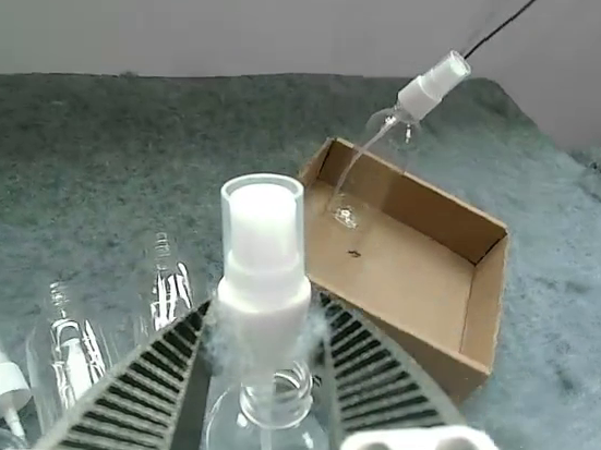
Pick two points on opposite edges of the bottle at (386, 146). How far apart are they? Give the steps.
True span ≈ 13.5 cm
Edges: (338, 221), (444, 58)
Span in the image = √((444 - 338)² + (221 - 58)²) = 194 px
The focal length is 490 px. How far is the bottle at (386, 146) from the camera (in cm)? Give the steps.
Distance from the camera = focal length · true span / span in the image = 490 · 13.5 / 194 = 34.1 cm
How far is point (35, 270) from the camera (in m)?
0.29
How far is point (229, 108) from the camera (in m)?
0.46
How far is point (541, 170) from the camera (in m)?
0.54
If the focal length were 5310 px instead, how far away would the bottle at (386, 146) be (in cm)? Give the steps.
Distance from the camera = focal length · true span / span in the image = 5310 · 13.5 / 194 = 369.5 cm
